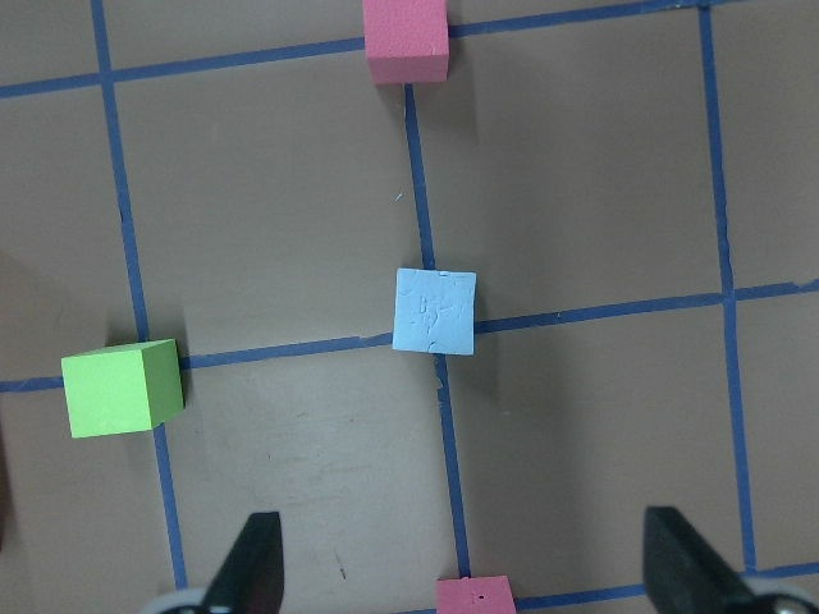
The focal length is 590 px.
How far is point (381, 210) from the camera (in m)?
0.485
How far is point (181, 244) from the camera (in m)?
0.488
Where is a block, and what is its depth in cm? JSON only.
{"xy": [123, 389], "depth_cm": 43.3}
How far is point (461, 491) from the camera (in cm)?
49.8
